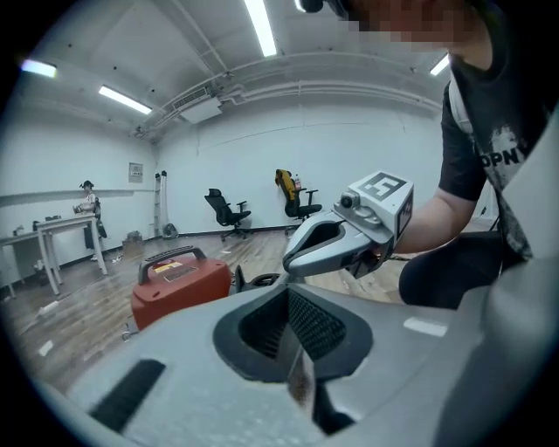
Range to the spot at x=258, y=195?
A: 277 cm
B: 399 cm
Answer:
A
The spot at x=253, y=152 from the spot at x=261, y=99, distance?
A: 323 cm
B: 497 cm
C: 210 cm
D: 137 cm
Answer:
D
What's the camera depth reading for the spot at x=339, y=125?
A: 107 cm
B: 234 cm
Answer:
B
